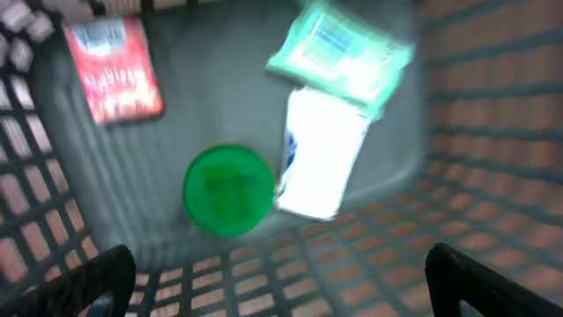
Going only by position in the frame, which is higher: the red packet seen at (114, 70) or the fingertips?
the red packet seen at (114, 70)
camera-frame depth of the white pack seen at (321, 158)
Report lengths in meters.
0.291 meters
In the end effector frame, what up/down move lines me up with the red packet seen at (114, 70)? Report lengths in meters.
up by 0.036 meters
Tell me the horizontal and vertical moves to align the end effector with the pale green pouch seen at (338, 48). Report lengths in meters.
right by 0.056 meters; up by 0.046 meters
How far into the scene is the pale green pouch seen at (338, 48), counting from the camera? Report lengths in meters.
0.280 meters
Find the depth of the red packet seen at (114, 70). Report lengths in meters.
0.228 meters
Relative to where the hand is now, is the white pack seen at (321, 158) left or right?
right
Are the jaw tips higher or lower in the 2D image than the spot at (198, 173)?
lower
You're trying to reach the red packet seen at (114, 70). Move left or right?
left
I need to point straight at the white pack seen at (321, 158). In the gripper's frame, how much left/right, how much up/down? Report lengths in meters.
right by 0.041 meters; down by 0.056 meters
